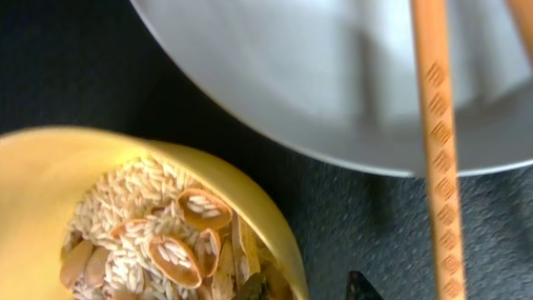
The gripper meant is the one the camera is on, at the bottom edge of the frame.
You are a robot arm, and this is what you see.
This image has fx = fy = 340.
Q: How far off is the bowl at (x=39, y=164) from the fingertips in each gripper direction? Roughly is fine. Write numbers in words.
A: Left: eight centimetres; up: three centimetres; forward: two centimetres.
